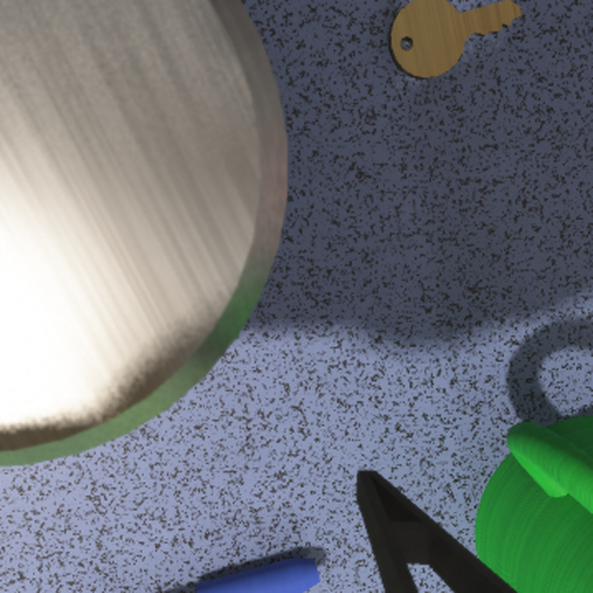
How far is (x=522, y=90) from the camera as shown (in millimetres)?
187

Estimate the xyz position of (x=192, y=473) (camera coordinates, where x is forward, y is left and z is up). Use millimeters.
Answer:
(190, 34, -58)

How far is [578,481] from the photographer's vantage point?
0.466 ft

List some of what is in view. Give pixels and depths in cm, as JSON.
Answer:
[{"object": "key", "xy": [441, 33], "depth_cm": 17.5}, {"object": "can", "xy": [4, 147], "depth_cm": 6.0}, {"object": "mug", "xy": [592, 559], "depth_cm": 16.8}]

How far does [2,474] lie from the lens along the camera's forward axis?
0.177 metres

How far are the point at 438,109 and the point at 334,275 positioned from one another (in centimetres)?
6.0

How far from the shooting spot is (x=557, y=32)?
18.5cm

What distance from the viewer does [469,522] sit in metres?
0.215

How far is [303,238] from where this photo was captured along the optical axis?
7.16 inches

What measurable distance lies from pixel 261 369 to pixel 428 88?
0.102 metres

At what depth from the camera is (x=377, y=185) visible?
18.3 centimetres

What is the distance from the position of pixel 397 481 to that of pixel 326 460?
2.7 centimetres

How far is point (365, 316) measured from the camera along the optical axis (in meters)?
0.191

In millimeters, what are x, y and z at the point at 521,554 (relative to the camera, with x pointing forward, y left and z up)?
(190, -68, -79)
